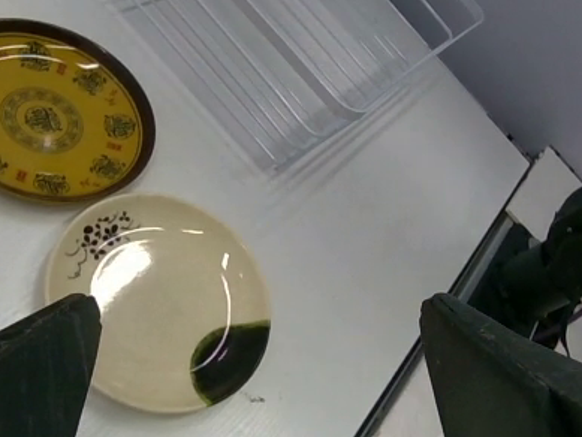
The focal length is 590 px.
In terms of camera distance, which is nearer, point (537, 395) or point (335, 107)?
point (537, 395)

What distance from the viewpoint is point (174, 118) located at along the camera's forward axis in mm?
472

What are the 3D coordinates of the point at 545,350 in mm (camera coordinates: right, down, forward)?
(44, 23, 101)

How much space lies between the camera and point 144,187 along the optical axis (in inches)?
16.67

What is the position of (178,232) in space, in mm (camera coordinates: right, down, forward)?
(-80, 10, 417)

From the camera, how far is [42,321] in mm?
119

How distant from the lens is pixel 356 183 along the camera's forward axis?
55.4 centimetres

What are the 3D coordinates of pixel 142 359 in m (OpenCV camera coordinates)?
(-0.092, 0.087, 0.358)

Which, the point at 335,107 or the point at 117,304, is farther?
the point at 335,107

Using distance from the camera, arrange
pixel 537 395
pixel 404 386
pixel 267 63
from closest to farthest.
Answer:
pixel 537 395, pixel 404 386, pixel 267 63

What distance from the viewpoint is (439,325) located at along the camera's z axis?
135 mm

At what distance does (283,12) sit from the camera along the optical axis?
2.056ft

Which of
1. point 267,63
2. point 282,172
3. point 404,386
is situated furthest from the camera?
point 267,63

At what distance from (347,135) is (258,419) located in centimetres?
30.4

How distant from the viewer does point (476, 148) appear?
70.4cm

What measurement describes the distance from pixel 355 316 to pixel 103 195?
21.7 centimetres

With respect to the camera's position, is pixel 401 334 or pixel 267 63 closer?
pixel 401 334

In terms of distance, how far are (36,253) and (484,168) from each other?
51.2 centimetres

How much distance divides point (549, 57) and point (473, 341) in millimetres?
736

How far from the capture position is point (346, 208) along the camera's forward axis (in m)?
0.529

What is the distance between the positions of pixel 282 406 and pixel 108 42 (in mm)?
315

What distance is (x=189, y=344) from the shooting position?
14.93 inches

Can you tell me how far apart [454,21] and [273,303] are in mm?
530
